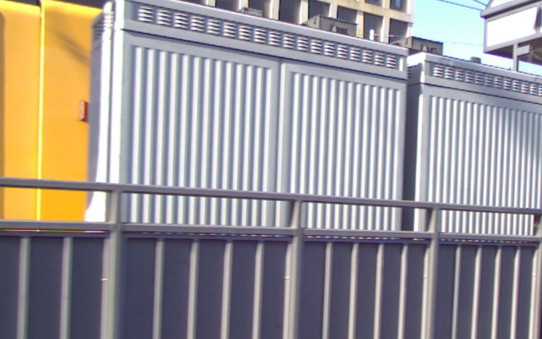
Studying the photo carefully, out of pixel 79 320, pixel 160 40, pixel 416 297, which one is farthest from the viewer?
pixel 416 297

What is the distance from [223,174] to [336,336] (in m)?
0.80

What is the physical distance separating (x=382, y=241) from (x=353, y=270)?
0.47 meters

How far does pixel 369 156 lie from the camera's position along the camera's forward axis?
3.09 meters

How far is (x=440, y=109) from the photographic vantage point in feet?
10.9

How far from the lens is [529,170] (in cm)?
359

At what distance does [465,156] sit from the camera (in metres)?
3.39

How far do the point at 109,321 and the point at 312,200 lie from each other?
3.65 ft

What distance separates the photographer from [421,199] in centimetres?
325

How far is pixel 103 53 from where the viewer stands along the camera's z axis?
8.29 feet

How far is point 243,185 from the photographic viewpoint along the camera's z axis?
9.15 ft

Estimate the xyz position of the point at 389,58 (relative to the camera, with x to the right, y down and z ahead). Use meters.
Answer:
(0.57, -0.51, 3.15)

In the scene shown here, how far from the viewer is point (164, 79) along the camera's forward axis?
2632mm

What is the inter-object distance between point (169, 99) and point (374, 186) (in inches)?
41.9

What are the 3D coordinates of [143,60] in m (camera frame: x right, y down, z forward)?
(-0.49, -0.40, 2.61)

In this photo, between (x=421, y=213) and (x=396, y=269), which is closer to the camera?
(x=396, y=269)

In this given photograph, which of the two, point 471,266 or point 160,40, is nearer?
point 160,40

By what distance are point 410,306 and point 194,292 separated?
1.00 metres

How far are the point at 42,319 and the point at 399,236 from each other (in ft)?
5.83

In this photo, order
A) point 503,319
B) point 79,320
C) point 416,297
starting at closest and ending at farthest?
point 79,320, point 416,297, point 503,319

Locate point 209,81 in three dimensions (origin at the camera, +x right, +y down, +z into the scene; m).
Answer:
(-0.25, -0.34, 2.72)

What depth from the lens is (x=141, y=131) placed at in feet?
8.46
